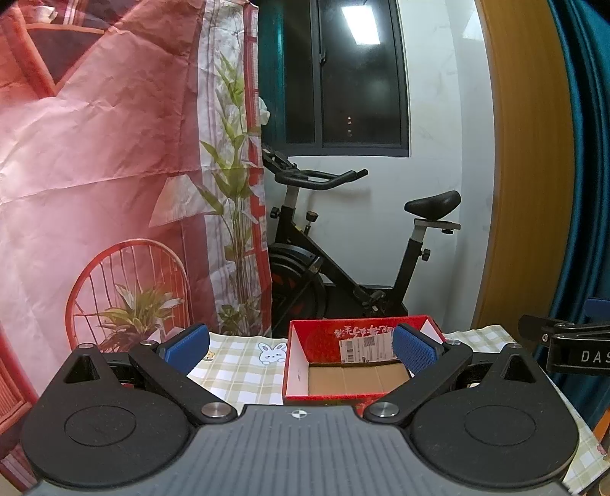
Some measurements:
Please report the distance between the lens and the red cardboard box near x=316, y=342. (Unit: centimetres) 60.7 centimeters
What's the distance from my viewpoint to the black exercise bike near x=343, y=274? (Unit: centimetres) 130.2 centimeters
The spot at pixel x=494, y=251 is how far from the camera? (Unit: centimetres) 75.8 centimeters
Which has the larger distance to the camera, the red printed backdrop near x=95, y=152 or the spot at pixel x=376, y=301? the spot at pixel x=376, y=301
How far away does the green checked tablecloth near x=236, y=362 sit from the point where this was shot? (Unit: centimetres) 65.2 centimeters
